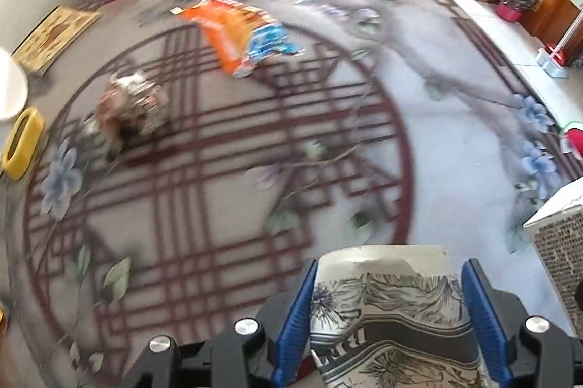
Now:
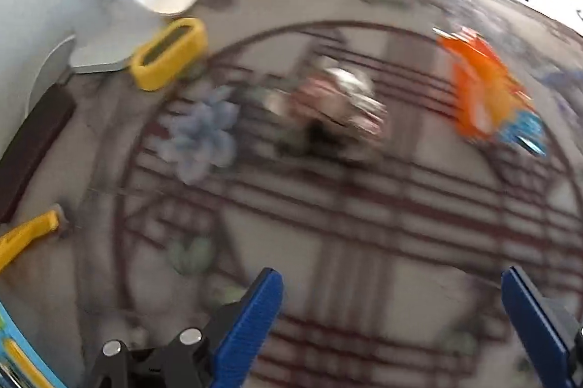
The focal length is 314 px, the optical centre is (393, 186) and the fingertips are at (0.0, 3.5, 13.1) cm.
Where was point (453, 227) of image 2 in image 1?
[245, 139]
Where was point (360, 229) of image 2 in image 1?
[174, 176]
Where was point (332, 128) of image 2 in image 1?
[126, 117]
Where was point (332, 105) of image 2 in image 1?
[118, 101]
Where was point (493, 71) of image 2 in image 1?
[230, 14]
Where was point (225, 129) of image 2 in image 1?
[72, 167]
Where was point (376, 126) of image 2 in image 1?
[152, 98]
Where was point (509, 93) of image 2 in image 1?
[247, 22]
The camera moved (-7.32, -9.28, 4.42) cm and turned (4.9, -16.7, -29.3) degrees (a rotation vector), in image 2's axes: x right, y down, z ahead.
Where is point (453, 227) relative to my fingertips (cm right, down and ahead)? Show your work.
Match in image 1: (245, 139)
Lens distortion: too large to triangulate
Depth by eye ≈ 24.0 cm
Right of the camera = (x - centre x) × depth / focal length = (453 - 393) × 24.0 / 314 = 4.6 cm
Down from the camera = (y - centre y) × depth / focal length = (227 - 186) × 24.0 / 314 = 3.1 cm
From the fingertips = (right, down, depth) - fingertips = (4.6, 3.1, 24.0) - (0.0, 3.5, 13.1) = (4.6, -0.4, 10.9) cm
Would closing now pinch that exact spot? no
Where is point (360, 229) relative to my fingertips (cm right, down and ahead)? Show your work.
Match in image 1: (174, 176)
Lens distortion: too large to triangulate
Depth by eye ≈ 22.2 cm
Right of the camera = (x - centre x) × depth / focal length = (360 - 393) × 22.2 / 314 = -2.3 cm
Down from the camera = (y - centre y) × depth / focal length = (229 - 186) × 22.2 / 314 = 3.0 cm
From the fingertips = (right, down, depth) - fingertips = (-2.3, 3.0, 22.2) - (0.0, 3.5, 13.1) = (-2.3, -0.5, 9.1) cm
Would closing now pinch that exact spot? no
